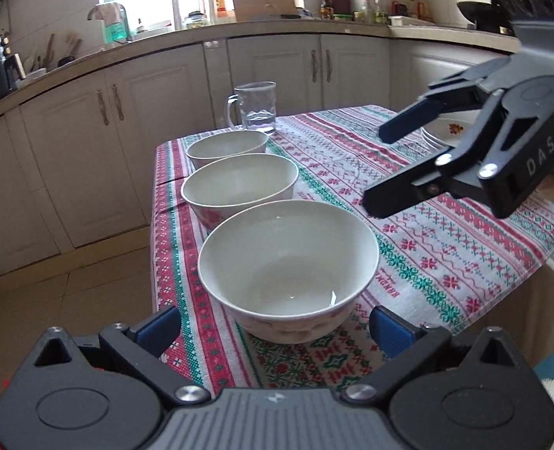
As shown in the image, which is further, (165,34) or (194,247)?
(165,34)

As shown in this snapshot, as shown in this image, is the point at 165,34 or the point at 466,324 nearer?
the point at 466,324

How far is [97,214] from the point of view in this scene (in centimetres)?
105.1

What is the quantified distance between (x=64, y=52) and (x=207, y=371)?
5.358 ft

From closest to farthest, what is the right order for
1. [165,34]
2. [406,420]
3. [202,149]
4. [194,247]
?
1. [406,420]
2. [194,247]
3. [202,149]
4. [165,34]

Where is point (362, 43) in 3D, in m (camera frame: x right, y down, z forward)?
(0.375, -0.804, 1.059)

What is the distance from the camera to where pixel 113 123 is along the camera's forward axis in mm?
907

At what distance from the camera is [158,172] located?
45.1cm

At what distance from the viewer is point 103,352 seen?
81 mm

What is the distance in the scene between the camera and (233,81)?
99.9cm

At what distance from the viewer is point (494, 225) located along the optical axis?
25.3 centimetres

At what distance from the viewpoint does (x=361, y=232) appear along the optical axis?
0.187 m

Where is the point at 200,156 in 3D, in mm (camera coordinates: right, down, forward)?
(-104, -95, 379)

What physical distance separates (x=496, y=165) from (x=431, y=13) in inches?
73.23

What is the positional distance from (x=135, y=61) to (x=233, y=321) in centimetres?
101.5

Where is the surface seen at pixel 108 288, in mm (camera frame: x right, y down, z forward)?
(-685, 249, 1015)

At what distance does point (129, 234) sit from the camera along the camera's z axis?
1150mm

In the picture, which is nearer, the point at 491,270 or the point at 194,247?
the point at 491,270

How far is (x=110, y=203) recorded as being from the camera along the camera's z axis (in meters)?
1.053

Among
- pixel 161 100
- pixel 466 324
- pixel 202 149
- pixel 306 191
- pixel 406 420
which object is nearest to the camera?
pixel 406 420

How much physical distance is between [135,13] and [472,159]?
5.524ft

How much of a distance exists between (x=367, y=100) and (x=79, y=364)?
1404 mm

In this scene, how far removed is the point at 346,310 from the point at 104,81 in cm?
108.7
